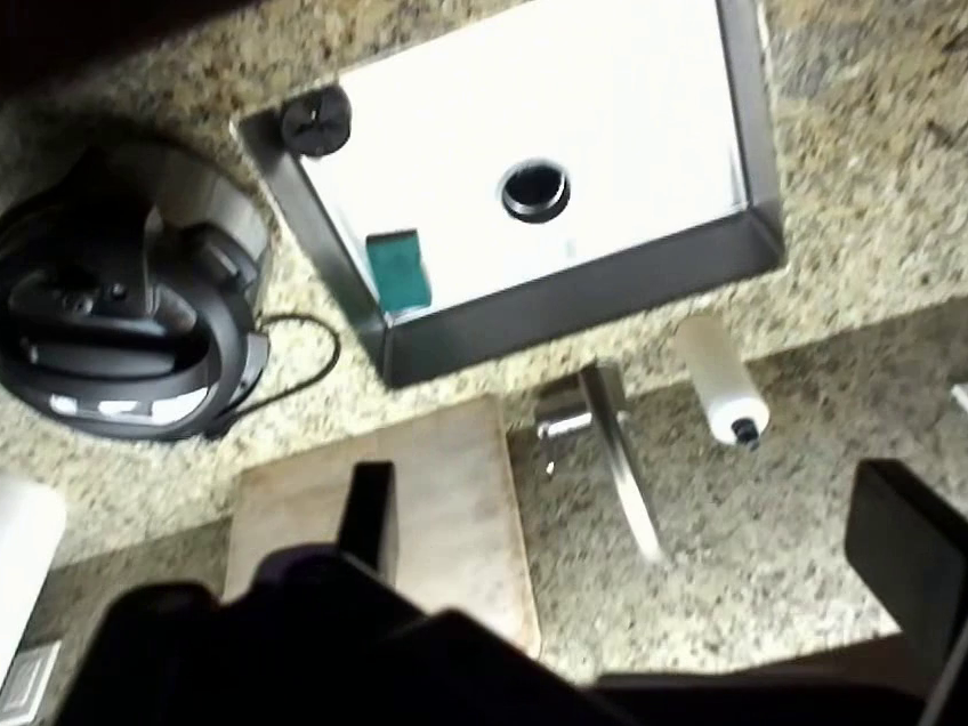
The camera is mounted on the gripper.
Edge to edge, the soap bottle spans 2.6 inches.
Measured from the camera, the sink is 45.7 inches away.
Between the soap bottle and the faucet, the nearer to the camera turns out to be the faucet.
The distance separating the sink at [570, 275] and the faucet at [621, 468] is roughly 18.5 inches.
The straight-line distance between the soap bottle at [724, 382] and the black cooker at [119, 309] is 25.6 inches.
From where the picture was taken, the black cooker is about 27.1 inches away.
